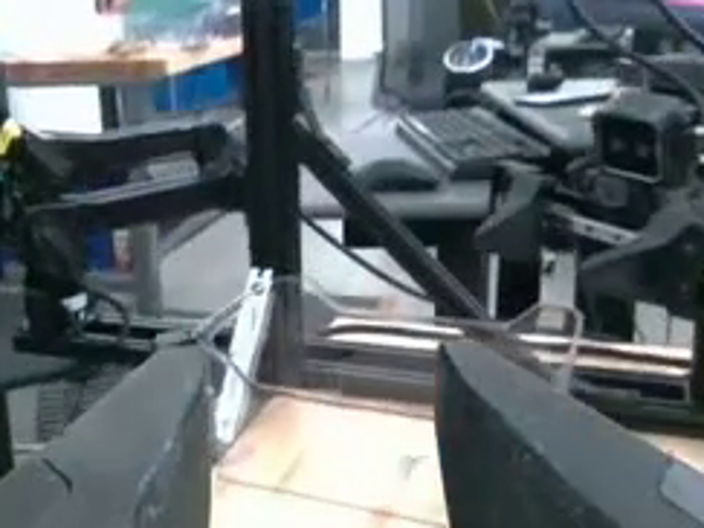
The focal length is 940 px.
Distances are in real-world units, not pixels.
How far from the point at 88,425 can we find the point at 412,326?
2.558 ft

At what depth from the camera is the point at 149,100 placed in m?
2.822

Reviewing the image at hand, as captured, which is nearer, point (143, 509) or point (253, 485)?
point (143, 509)

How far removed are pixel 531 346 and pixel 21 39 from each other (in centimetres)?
264.2

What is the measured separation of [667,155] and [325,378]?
373 millimetres

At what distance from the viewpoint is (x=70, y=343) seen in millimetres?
936

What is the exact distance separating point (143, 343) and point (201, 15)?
2.454 metres

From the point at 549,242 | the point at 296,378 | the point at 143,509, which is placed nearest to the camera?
the point at 143,509

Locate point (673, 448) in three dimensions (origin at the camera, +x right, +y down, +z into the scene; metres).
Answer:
(0.245, 0.141, 0.773)

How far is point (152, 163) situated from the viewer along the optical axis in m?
1.005

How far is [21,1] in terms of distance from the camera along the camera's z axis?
3.631m

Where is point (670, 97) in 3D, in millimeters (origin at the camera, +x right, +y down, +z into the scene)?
(209, -112, 653)

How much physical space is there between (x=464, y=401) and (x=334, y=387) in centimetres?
77.1

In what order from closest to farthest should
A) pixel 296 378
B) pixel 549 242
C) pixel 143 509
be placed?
pixel 143 509 < pixel 549 242 < pixel 296 378

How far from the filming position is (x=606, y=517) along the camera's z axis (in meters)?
0.069

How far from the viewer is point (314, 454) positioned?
0.756m

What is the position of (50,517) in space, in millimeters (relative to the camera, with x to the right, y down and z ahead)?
(-21, 18, 64)

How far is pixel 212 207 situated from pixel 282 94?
10.91 inches

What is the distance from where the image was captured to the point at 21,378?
69.07 inches

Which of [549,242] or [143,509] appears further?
[549,242]

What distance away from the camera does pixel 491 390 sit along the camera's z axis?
93 mm

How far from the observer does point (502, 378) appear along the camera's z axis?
9.6 centimetres

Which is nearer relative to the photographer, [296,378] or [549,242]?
[549,242]
